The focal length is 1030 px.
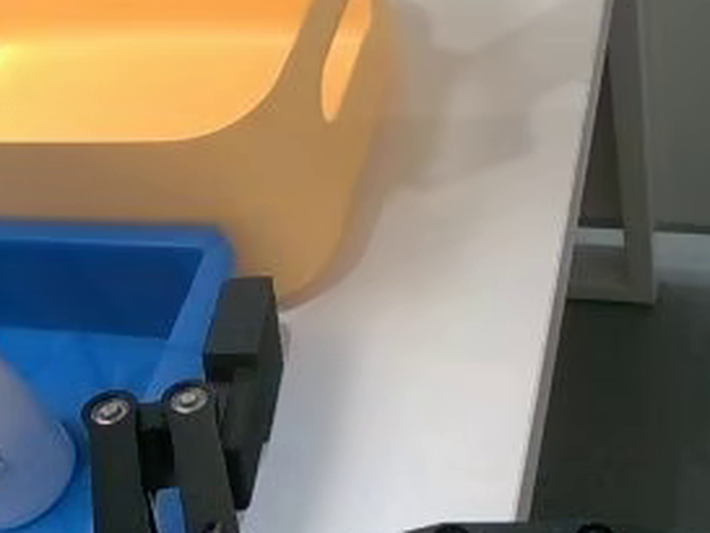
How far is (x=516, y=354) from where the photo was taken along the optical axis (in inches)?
16.88

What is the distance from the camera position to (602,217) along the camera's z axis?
45.70 inches

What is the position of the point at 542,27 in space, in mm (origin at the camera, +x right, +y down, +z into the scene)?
(104, -133, 553)

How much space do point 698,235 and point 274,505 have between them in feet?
2.98

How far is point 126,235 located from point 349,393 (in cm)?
11.2

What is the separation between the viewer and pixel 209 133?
1.224 ft

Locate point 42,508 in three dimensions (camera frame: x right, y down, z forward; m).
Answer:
(-0.121, 0.094, 0.422)

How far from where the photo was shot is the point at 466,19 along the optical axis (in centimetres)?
56.8

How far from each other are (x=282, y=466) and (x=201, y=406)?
264 millimetres

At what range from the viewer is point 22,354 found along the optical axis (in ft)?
1.59

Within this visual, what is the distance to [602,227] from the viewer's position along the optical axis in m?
1.19

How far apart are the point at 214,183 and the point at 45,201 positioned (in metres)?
0.08

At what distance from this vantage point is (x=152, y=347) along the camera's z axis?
1.546 ft

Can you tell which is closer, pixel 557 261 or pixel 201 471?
pixel 201 471

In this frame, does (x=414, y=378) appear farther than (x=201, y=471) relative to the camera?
Yes

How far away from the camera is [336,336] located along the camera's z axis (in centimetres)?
45.3

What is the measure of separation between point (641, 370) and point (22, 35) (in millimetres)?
880

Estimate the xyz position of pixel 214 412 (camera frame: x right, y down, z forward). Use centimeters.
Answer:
(-2.1, 2.2, 15.8)

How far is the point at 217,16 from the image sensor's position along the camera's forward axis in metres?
0.51

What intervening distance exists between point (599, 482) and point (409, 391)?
0.78 metres
